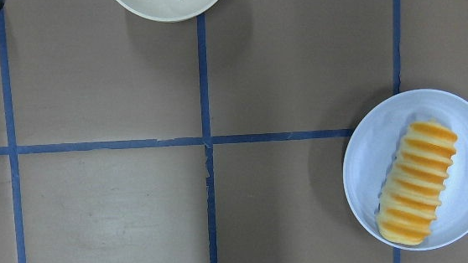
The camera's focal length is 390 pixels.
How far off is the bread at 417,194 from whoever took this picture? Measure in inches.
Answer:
roughly 18.4 inches
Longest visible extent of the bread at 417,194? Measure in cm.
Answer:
roughly 15.7 centimetres
